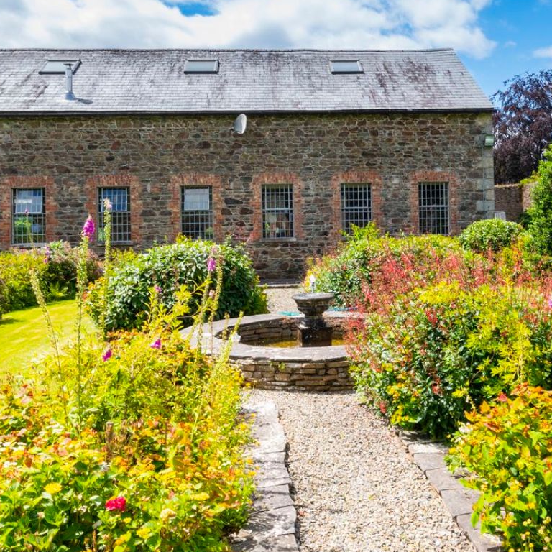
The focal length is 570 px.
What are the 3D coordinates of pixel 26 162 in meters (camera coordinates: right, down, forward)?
(-6.61, -3.06, 15.41)

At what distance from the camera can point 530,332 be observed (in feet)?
13.9

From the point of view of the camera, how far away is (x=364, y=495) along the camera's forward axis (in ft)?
12.9

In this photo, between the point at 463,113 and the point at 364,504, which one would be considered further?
the point at 463,113

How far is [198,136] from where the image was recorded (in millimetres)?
15319

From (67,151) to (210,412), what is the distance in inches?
528

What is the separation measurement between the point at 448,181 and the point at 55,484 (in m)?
14.5

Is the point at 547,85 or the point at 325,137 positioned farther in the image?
the point at 547,85

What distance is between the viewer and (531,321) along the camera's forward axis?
14.2 ft

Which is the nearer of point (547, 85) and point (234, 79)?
point (234, 79)

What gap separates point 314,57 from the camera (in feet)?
57.3

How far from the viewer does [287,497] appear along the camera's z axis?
384 cm

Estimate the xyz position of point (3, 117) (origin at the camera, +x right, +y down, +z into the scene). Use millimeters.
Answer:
(-7124, -4194, 15218)

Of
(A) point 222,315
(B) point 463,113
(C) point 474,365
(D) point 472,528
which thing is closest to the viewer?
(D) point 472,528

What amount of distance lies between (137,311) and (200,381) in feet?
12.3

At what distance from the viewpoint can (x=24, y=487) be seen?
2515mm

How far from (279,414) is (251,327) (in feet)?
8.03

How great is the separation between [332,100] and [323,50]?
3.19 m

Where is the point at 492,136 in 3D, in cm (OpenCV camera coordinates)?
(603, -387, 1516)

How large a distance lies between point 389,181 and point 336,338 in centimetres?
848

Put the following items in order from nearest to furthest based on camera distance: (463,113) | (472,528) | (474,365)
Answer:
(472,528) → (474,365) → (463,113)

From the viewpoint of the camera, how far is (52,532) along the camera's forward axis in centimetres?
236

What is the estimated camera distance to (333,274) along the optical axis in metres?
9.83
